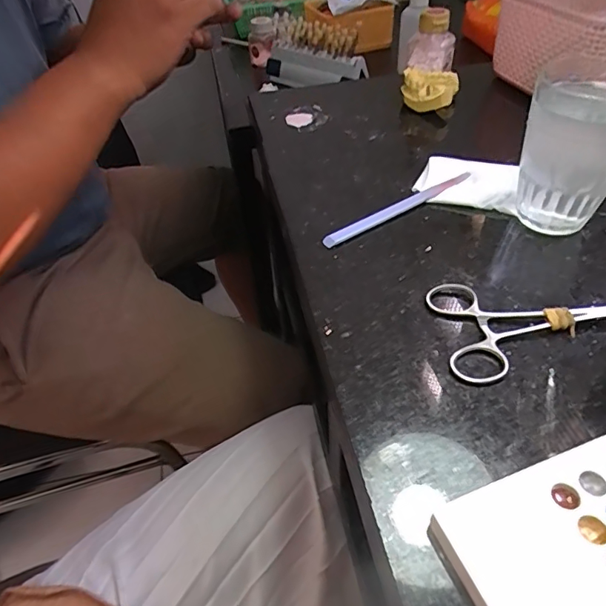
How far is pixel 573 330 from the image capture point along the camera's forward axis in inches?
10.15

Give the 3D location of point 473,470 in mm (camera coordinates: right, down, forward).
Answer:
(74, 73, 206)

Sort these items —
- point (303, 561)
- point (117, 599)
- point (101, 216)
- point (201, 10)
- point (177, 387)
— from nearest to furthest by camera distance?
point (117, 599), point (303, 561), point (201, 10), point (177, 387), point (101, 216)

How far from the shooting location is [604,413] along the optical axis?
22.4 centimetres

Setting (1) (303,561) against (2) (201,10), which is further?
(2) (201,10)

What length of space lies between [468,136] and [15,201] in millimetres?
505

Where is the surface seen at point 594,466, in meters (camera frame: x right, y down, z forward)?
(0.119, 0.067, 0.194)

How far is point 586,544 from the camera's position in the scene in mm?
173

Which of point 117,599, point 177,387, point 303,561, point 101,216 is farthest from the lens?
point 101,216

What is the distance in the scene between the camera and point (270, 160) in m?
0.42

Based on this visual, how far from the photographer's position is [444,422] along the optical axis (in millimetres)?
224

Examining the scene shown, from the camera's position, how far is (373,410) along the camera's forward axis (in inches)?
9.03

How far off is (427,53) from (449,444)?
0.45 meters

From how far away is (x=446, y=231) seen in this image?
33.3 cm

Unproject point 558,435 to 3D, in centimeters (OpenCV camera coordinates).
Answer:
(11.6, 6.1, 21.6)

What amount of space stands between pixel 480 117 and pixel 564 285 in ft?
1.21

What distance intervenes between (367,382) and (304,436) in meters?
0.17

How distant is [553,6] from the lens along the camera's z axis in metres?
0.51

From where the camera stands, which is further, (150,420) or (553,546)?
(150,420)

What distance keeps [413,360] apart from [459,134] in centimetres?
44.0

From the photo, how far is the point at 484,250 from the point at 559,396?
0.12 metres

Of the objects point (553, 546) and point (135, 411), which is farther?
point (135, 411)

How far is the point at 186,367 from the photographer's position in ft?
1.67
